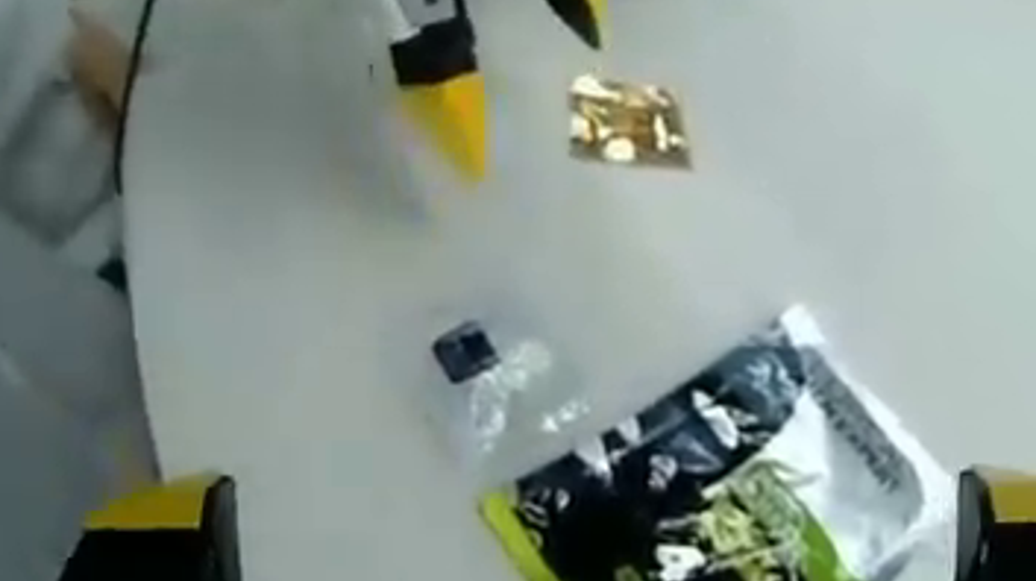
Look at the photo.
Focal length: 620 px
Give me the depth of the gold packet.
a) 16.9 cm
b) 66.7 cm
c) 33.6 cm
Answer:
c
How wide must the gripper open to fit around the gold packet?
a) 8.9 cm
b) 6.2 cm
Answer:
b
